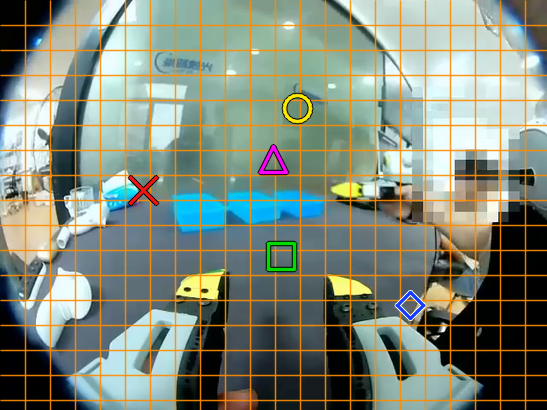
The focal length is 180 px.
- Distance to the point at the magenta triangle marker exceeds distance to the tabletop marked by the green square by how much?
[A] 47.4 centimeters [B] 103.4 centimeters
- [A] 47.4 centimeters
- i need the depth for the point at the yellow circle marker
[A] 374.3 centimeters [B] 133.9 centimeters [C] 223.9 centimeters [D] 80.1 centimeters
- [D] 80.1 centimeters
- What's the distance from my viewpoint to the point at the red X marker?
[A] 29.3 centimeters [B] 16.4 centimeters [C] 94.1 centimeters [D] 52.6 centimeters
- [D] 52.6 centimeters
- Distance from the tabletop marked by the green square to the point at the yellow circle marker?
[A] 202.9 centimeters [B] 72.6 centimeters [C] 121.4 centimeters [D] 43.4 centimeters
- [B] 72.6 centimeters
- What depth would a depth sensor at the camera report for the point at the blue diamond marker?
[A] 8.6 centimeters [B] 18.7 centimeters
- [B] 18.7 centimeters
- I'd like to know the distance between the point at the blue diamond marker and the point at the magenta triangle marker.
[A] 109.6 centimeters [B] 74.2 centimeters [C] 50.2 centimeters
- [B] 74.2 centimeters
